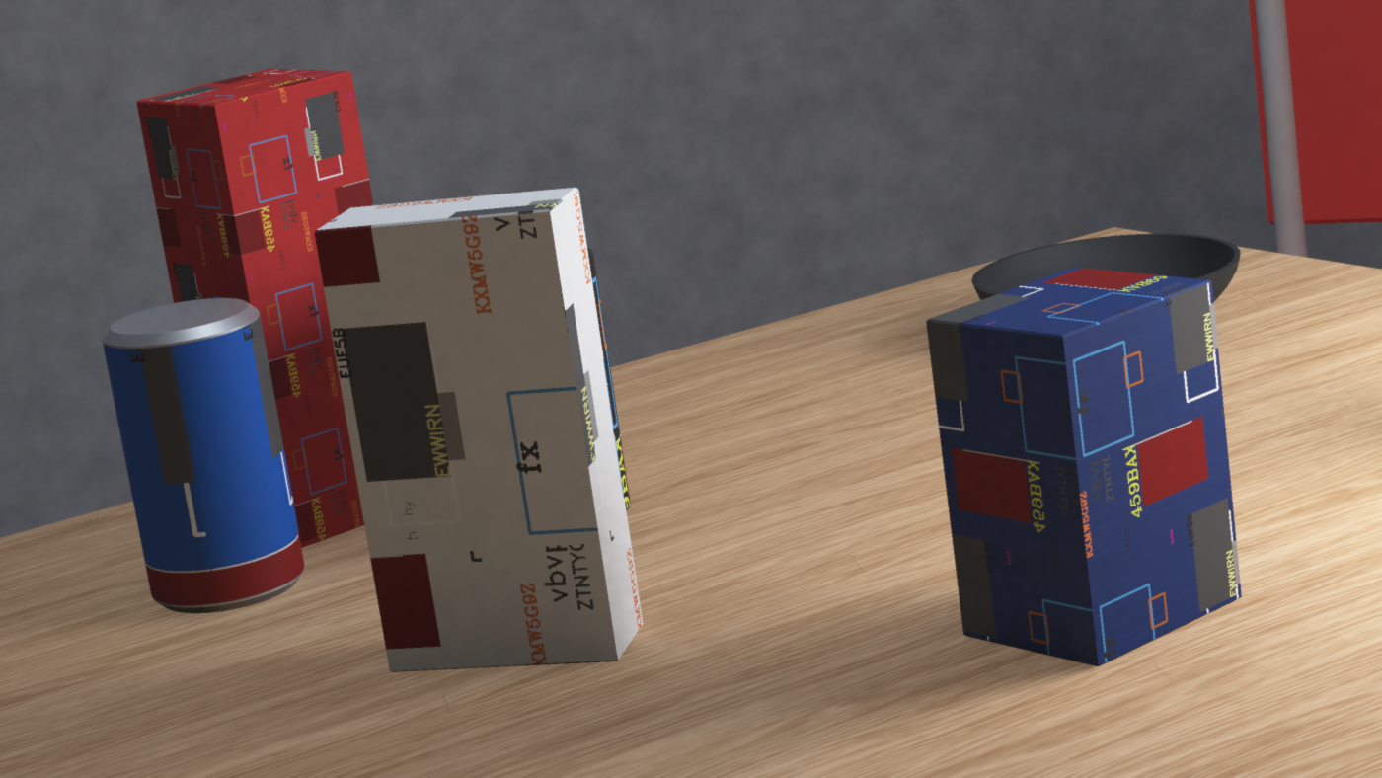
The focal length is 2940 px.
Find the depth of point column 1270, row 157. [meters]
Answer:
2.75 m
whether the can seen at column 204, row 454 is farther from the viewer than point column 526, row 140
(Y/N)
Answer:
N
Camera distance of the box seen at column 482, row 430 in meters?
Answer:
1.10 m
Hey, which is nearer the camera, point column 214, row 110 or point column 532, row 272?
Answer:
point column 532, row 272
Is point column 938, row 310 less than 3 m out from the lens? (Y/N)
Answer:
Y
How much distance separates the camera from point column 543, row 599 in meters?
Answer:
1.11 m
Work out how far point column 1046, row 520 is from the camera's viewpoint. [meters]
Answer:
1.03 m
